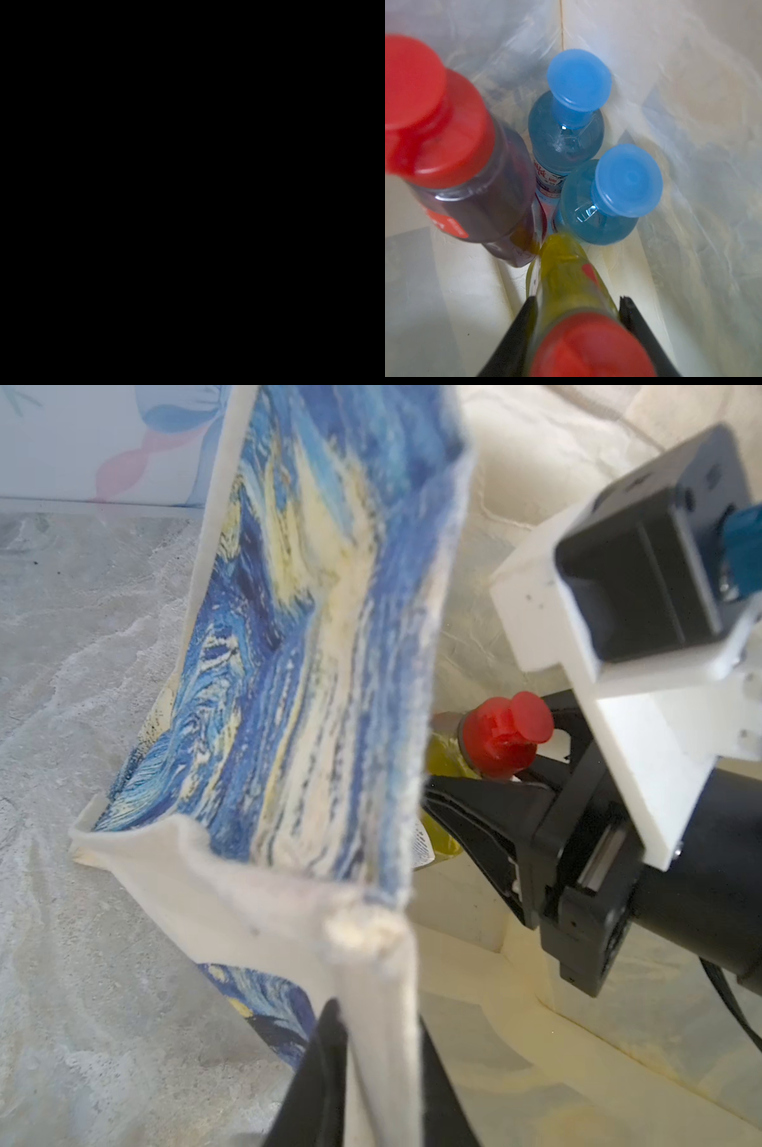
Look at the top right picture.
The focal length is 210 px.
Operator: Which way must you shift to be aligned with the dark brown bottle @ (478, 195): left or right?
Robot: Left.
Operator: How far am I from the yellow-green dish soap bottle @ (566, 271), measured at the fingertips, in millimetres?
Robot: 19 millimetres.
